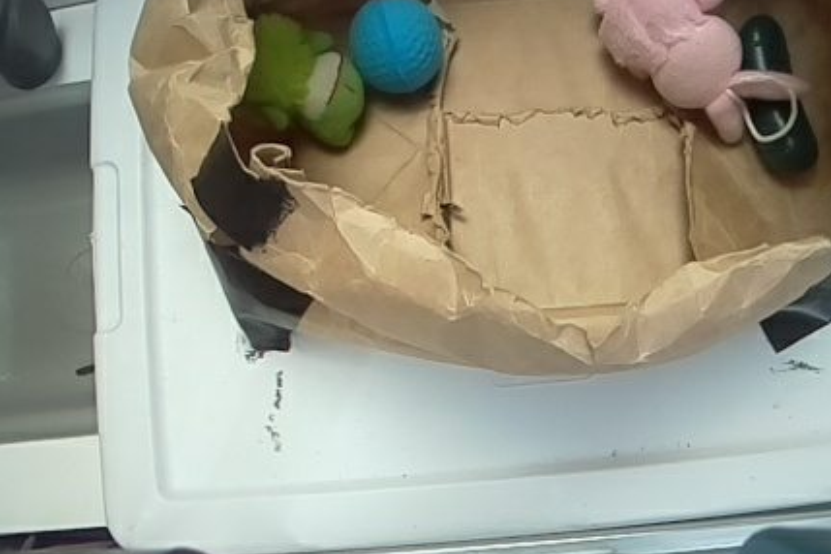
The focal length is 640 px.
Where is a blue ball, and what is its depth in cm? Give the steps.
Pixel: (396, 43)
Endpoints: (349, 44), (442, 44)
Size in pixels = 442 - 349 = 93 px
Real size ≈ 4.0 cm
Depth = focal length · real size / size in pixels = 640 · 4.0 / 93 = 27.5 cm
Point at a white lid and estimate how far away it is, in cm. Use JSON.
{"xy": [553, 452], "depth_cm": 28.6}
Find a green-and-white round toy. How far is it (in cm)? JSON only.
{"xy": [310, 84], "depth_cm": 27.1}
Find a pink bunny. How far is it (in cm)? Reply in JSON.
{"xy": [669, 30], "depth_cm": 25.5}
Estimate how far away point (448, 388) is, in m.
0.290
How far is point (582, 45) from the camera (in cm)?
29.9
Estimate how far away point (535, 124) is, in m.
0.295
